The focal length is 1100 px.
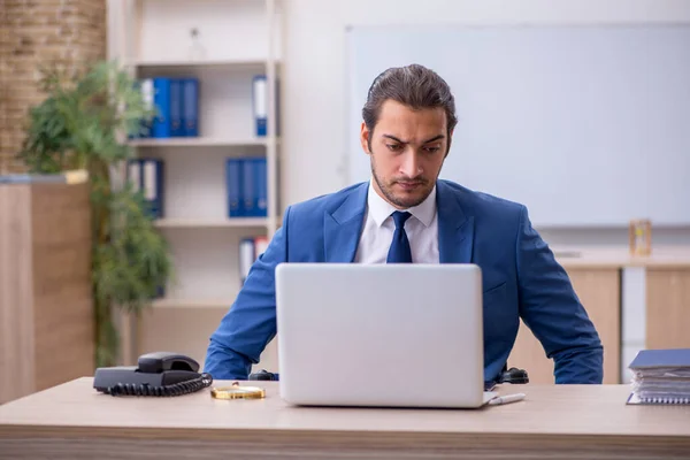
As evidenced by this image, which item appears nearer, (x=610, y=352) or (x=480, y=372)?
(x=480, y=372)

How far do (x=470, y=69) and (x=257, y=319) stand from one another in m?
3.50

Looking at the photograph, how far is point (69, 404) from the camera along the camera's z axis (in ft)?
7.14

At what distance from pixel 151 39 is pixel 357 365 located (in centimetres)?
460

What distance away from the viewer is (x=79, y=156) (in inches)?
222

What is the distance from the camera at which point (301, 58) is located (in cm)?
616

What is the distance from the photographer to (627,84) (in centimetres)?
594

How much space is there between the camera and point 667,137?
594cm

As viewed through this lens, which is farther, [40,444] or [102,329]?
[102,329]

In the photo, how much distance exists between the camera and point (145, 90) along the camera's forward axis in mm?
5934

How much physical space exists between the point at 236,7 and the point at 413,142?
383 centimetres

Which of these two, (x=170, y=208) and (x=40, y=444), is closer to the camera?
(x=40, y=444)

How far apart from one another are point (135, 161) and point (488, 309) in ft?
12.4

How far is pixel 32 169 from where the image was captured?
18.5 ft

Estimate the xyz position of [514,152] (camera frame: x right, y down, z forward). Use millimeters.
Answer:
(928, -425, 6000)

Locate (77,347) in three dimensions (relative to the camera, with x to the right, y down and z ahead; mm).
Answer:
(-1382, 609, 5672)

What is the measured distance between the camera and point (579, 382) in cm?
265

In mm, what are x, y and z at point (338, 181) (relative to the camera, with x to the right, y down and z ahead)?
(-36, -276, 6184)

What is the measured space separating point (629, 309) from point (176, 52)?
288cm

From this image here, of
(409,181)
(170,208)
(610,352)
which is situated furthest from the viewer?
(170,208)

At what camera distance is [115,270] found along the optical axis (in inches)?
224

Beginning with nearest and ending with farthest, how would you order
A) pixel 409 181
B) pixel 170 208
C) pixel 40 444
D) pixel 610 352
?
pixel 40 444 < pixel 409 181 < pixel 610 352 < pixel 170 208

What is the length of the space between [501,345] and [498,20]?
366 cm
